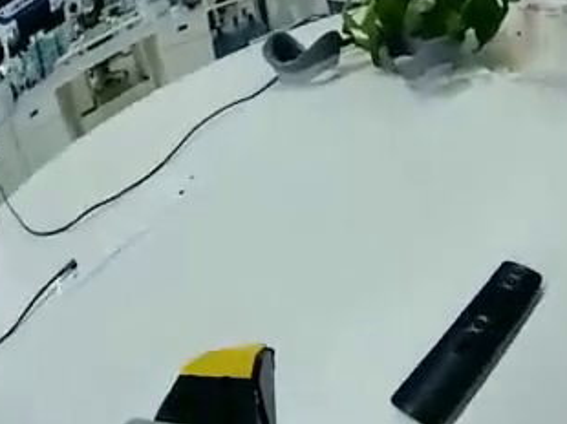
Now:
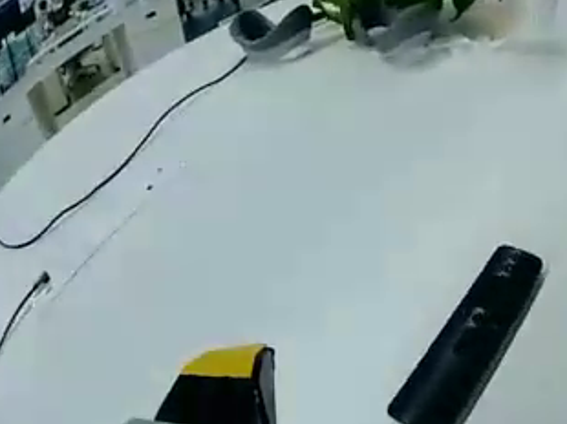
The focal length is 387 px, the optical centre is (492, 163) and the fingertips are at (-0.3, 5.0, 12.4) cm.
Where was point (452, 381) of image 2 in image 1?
[452, 378]
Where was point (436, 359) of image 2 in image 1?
[438, 359]
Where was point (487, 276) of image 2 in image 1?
[491, 288]
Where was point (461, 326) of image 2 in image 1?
[464, 330]
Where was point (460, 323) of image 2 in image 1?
[462, 328]
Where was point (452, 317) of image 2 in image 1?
[456, 322]
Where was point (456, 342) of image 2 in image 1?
[458, 344]
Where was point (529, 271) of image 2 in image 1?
[529, 285]
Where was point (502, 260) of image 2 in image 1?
[505, 274]
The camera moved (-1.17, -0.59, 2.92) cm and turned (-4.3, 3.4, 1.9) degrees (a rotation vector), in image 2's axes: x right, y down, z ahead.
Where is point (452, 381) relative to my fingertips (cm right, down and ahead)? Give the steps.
Match in image 1: (452, 378)
Lens distortion: noticeable, but triangulation still works here
Corrected for the turn = (452, 378) rotated by (4.3, -3.4, -1.9) degrees = (437, 344)
Parallax in y = 344 - 381 = -37 px
Pixels from centre = 344 - 163 = 181 px
Depth = (focal length · move down - pixels from centre · move ahead) / parallax = (387 · (-0.59) - 181 · 2.92) / (-37) = (-228.33 - 528.52) / (-37) = -756.85 / (-37) = 20.5 cm
Right of the camera ≈ -2.4 cm
Down from the camera ≈ 13.0 cm
Offset = (right, down, depth) - fingertips = (-2.4, 13.0, 20.5) - (-0.3, 5.0, 12.4) = (-2.1, 8.0, 8.1) cm
If I closed now, would that point be between the fingertips? no
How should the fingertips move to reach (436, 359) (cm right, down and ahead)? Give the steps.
Match in image 1: (438, 359)
Lens distortion: noticeable, but triangulation still works here
Corrected for the turn = (438, 359) rotated by (4.3, -3.4, -1.9) degrees = (423, 327)
Parallax in y = 327 - 359 = -32 px
Pixels from centre = 327 - 163 = 164 px
Depth = (focal length · move down - pixels from centre · move ahead) / parallax = (387 · (-0.59) - 164 · 2.92) / (-32) = (-228.33 - 478.88) / (-32) = -707.21 / (-32) = 22.1 cm
Right of the camera ≈ -3.5 cm
Down from the camera ≈ 12.4 cm
Offset = (right, down, depth) - fingertips = (-3.5, 12.4, 22.1) - (-0.3, 5.0, 12.4) = (-3.2, 7.4, 9.7) cm
If I closed now, would that point be between the fingertips? no
